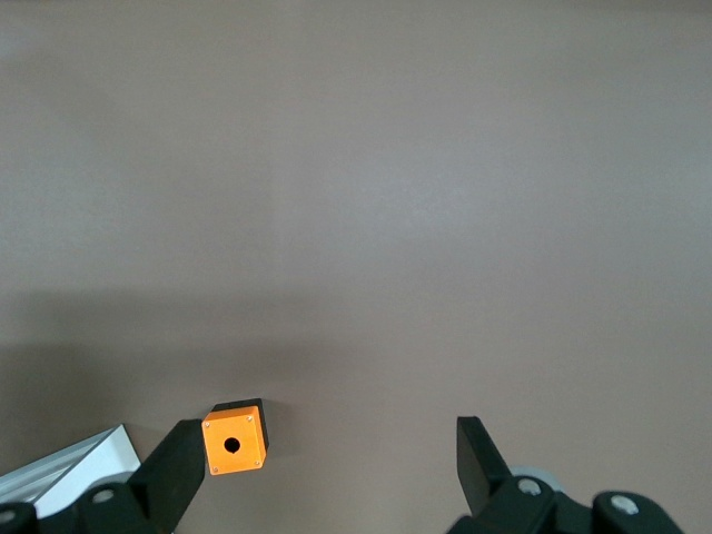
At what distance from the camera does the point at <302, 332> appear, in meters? 0.640 meters.
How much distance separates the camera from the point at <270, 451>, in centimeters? 65.3 centimeters.
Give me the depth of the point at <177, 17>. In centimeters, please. 59.9 centimeters.
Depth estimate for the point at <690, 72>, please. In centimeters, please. 62.7 centimeters.
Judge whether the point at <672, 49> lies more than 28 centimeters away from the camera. Yes.
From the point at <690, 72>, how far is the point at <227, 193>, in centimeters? 69.9 centimeters.
